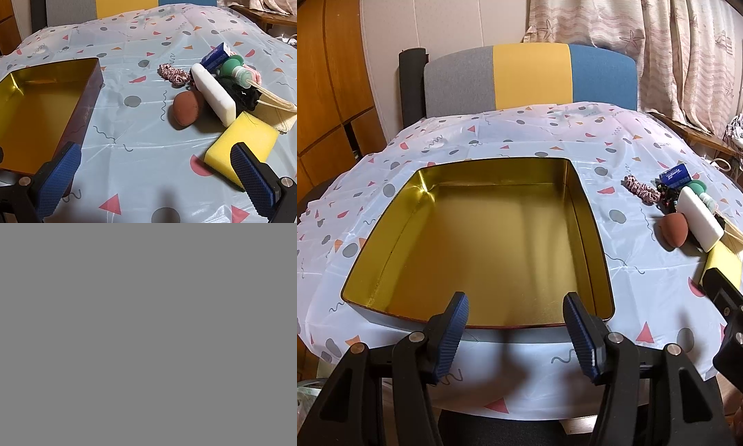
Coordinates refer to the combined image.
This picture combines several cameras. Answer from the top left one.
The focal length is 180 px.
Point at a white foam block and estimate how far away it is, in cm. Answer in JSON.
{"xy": [214, 95], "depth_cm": 22.7}
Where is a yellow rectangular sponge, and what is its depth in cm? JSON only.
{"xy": [246, 131], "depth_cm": 20.8}
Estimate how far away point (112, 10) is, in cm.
97.3
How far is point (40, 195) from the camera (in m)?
0.057
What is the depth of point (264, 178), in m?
0.066
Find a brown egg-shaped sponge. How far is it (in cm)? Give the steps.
Location: (186, 110)
Opposite edges: (188, 90), (188, 125)
Size in the image = 125 - 90 = 35 px
True size ≈ 5.2 cm
Distance from the camera = focal length · true size / size in the image = 180 · 5.2 / 35 = 26.7 cm
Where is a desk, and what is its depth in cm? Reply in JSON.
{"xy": [145, 178], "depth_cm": 19.7}
